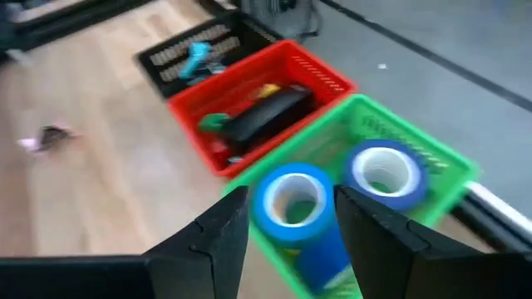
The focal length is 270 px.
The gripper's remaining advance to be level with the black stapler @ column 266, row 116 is 143 mm.
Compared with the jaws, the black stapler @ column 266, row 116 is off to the left.
